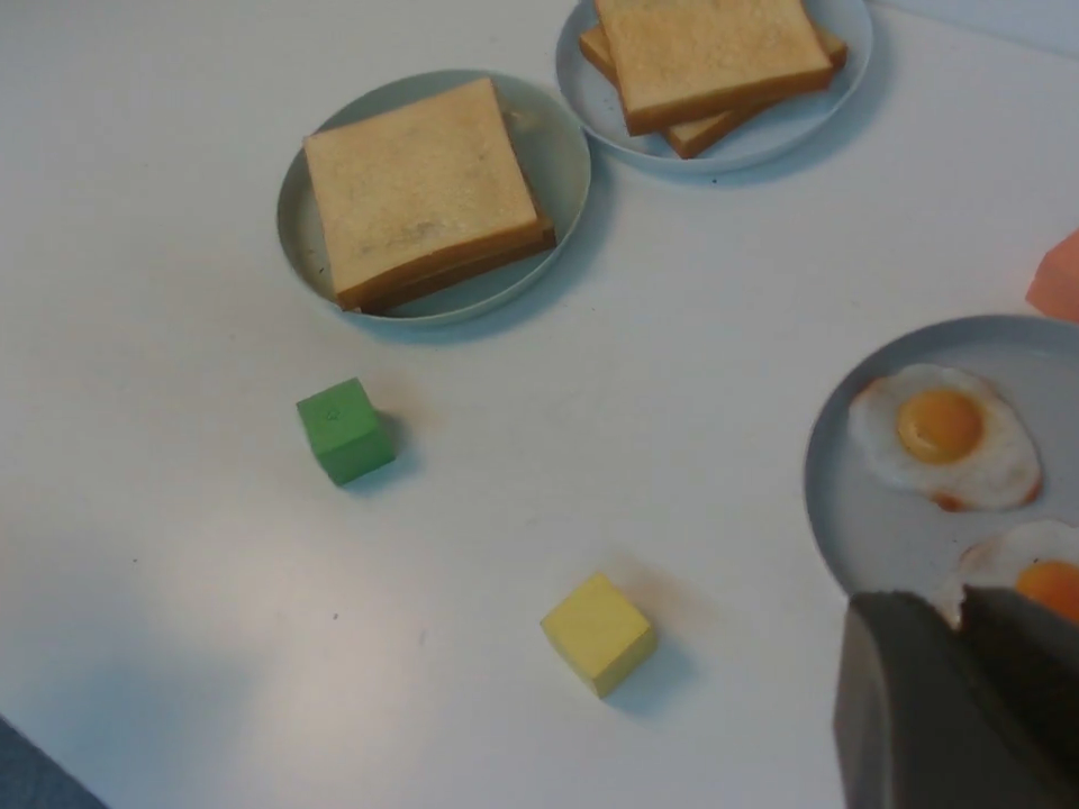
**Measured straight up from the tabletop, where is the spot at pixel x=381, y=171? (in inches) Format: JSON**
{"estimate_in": 1.7}

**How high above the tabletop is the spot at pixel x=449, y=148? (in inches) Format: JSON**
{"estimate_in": 1.8}

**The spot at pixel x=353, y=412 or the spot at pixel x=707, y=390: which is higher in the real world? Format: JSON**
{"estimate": "spot at pixel x=353, y=412"}

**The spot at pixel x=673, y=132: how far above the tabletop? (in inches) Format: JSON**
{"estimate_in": 0.9}

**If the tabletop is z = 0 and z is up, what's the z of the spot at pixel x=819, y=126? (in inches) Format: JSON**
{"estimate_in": 0.7}

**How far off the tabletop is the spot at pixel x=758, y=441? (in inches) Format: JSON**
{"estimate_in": 0.0}

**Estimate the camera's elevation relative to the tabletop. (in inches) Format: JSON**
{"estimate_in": 18.0}

